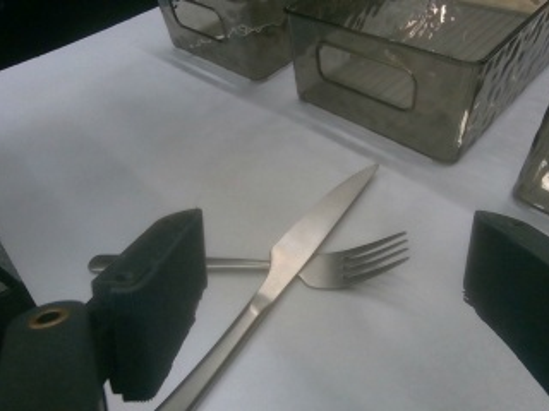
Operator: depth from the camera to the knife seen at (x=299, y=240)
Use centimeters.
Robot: I'd estimate 22.4 centimeters.
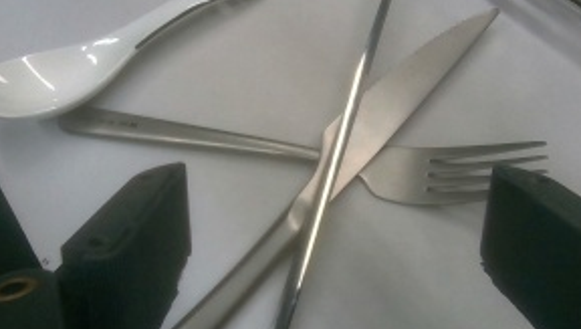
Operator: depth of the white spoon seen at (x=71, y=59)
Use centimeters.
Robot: I'd estimate 19.2 centimeters.
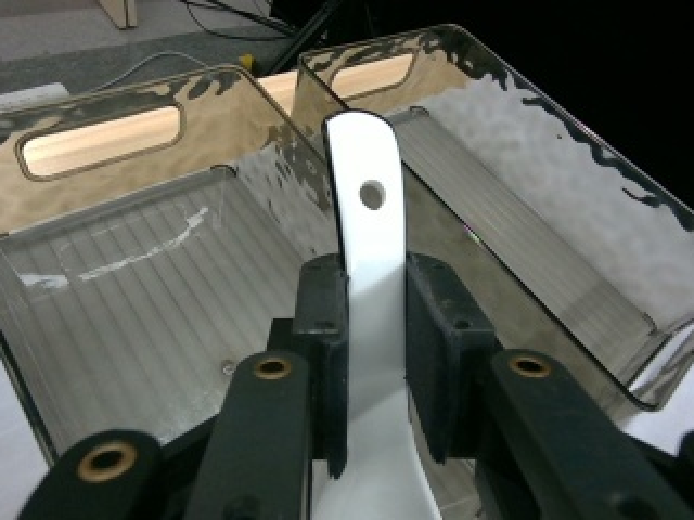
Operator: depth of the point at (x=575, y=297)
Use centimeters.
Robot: I'd estimate 32.9 centimeters.
